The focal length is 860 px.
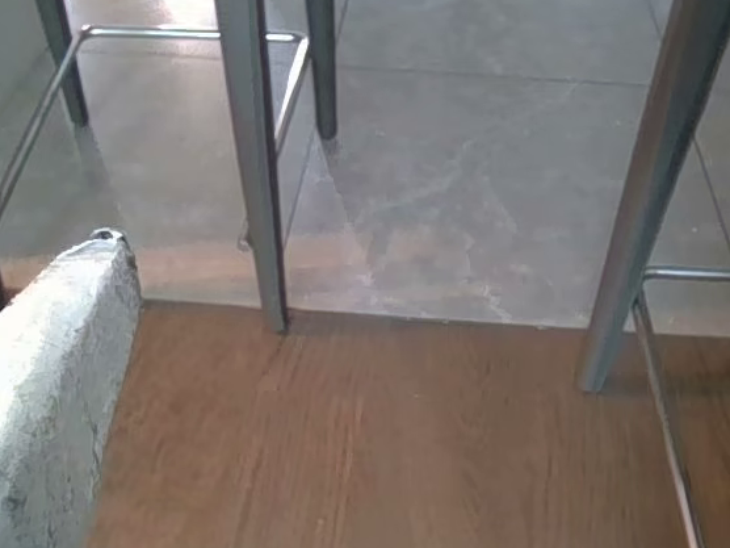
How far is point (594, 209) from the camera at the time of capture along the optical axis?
1.18 meters

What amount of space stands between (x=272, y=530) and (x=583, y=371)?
0.38 metres

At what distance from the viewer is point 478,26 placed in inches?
61.72

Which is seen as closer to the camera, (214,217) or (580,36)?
(214,217)

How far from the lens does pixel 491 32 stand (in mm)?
1551

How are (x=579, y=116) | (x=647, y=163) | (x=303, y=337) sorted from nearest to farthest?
1. (x=647, y=163)
2. (x=303, y=337)
3. (x=579, y=116)

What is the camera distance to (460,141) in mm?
1299

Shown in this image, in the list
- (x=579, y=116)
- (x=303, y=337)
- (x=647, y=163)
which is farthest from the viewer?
(x=579, y=116)

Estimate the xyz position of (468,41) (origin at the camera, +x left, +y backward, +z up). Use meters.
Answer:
(-0.188, -1.526, 0.416)

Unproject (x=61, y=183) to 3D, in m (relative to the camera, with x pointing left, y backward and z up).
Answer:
(0.423, -1.210, 0.127)

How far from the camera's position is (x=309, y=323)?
1.01 m

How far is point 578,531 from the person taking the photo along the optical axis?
805 mm

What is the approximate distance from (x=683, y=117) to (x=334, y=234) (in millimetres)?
531

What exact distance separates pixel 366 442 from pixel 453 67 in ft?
2.60

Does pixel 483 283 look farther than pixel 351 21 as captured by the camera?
No

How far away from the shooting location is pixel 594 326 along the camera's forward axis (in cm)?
90.4

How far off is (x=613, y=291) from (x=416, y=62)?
2.406 feet

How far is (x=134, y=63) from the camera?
1.45m

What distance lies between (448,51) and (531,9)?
23.5 centimetres

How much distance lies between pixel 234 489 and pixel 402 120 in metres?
0.70

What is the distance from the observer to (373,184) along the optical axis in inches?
47.84

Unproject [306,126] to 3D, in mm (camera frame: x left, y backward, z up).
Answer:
(87, -1327, 228)

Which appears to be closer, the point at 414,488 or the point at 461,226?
the point at 414,488
